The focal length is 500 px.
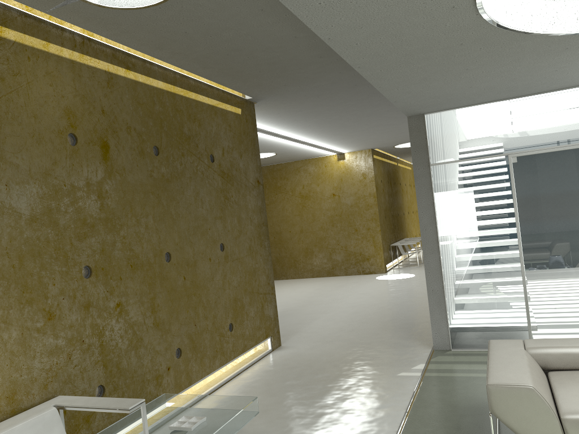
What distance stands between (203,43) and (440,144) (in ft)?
9.33

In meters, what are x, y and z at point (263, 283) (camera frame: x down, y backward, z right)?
(0.86, -6.45, -0.34)

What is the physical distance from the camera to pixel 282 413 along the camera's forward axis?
4.36 m

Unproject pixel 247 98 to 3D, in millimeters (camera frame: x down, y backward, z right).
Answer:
(-1545, -6540, -542)

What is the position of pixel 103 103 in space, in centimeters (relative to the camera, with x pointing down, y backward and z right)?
(-93, -410, -152)

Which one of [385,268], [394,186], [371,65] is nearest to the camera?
[371,65]

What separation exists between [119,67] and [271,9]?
144 centimetres

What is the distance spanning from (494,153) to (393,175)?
34.1 ft

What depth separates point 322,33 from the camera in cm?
284

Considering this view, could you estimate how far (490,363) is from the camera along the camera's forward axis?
332cm

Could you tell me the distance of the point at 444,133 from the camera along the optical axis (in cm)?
563

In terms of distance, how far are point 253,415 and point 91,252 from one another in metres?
1.77

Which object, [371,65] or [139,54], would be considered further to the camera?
[139,54]

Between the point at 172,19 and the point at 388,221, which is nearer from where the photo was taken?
the point at 172,19

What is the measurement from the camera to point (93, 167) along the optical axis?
3923mm

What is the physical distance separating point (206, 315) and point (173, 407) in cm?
131

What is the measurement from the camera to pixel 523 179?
5.31 m

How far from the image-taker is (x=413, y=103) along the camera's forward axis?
505 cm

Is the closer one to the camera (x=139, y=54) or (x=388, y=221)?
(x=139, y=54)

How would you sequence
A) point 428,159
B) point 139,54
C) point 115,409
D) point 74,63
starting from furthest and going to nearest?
point 428,159 → point 139,54 → point 74,63 → point 115,409

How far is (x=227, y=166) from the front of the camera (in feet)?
19.3

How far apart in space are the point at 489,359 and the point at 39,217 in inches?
126

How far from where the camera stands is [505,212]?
5.42 meters
